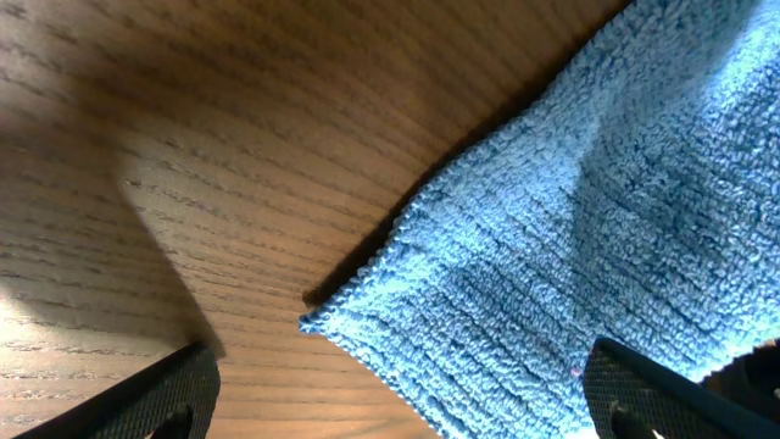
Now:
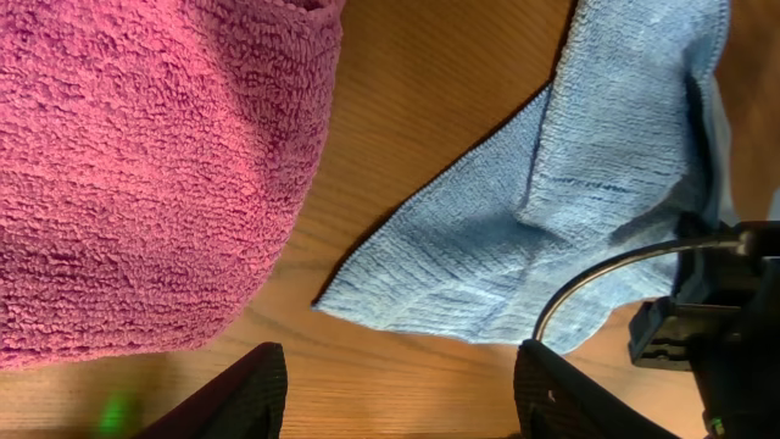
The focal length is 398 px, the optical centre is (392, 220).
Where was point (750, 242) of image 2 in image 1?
moved
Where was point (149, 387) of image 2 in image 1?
out of view
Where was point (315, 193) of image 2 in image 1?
out of view
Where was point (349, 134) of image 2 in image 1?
out of view
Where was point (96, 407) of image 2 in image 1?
out of view
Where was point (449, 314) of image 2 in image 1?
out of view
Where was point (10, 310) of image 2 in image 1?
out of view
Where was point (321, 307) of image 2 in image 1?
out of view
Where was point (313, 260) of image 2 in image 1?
out of view
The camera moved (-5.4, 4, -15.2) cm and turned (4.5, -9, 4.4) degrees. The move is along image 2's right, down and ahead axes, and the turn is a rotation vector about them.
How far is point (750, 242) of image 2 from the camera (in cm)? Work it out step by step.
Same point in image 1: it moved, so can't triangulate
Depth ≈ 20.1 cm
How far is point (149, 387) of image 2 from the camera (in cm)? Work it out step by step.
Same point in image 1: out of view, so can't triangulate
Depth ≈ 24.7 cm
